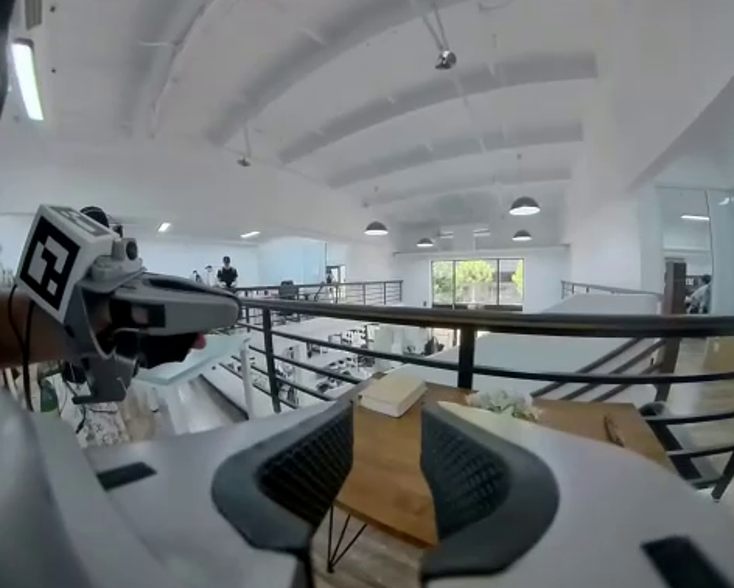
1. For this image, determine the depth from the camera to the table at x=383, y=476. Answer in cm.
44.6 cm
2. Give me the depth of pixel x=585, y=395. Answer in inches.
61.1 in
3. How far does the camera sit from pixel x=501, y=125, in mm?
3087 mm
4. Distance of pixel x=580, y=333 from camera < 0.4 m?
no
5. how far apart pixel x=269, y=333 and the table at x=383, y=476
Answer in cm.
146.6 cm
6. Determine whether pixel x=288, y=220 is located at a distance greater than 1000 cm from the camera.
no
